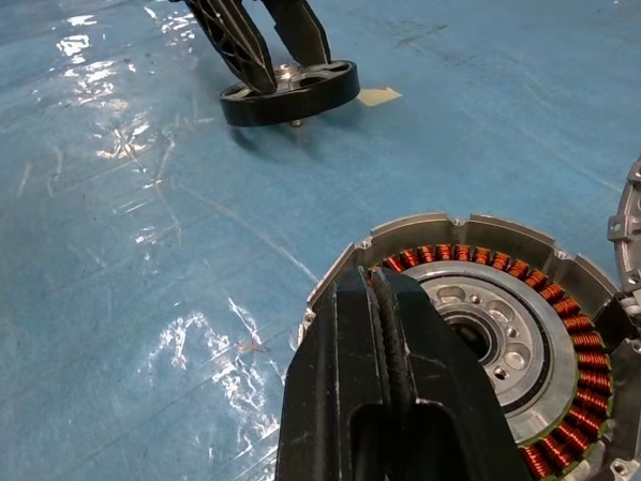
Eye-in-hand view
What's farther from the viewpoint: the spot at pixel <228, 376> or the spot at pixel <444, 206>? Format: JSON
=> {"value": "spot at pixel <444, 206>"}
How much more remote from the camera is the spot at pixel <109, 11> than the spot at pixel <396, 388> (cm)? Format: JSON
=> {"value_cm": 39.5}
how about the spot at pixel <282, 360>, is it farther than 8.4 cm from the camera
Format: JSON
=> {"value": true}
